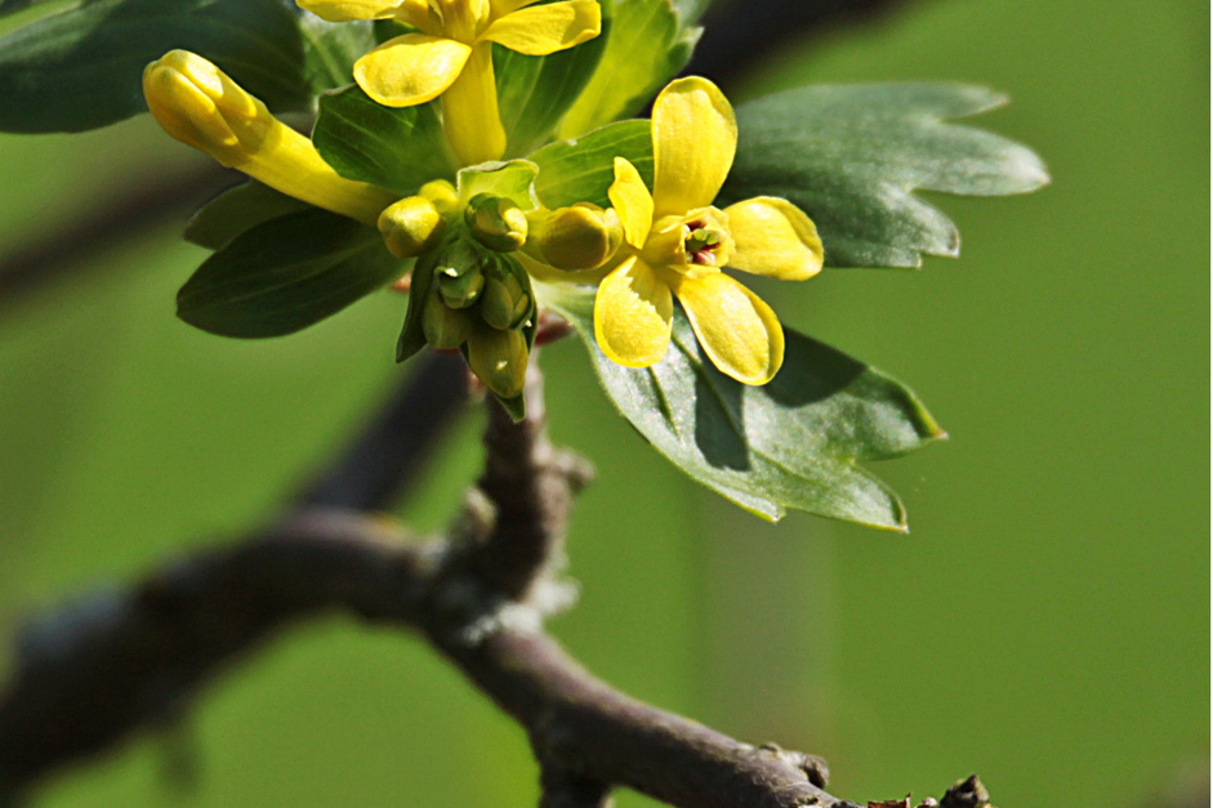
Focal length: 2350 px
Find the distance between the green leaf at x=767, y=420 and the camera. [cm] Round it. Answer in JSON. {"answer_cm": 11}
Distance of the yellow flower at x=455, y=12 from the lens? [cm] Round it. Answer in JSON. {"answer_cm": 10}
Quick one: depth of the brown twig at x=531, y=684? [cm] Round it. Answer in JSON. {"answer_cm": 11}
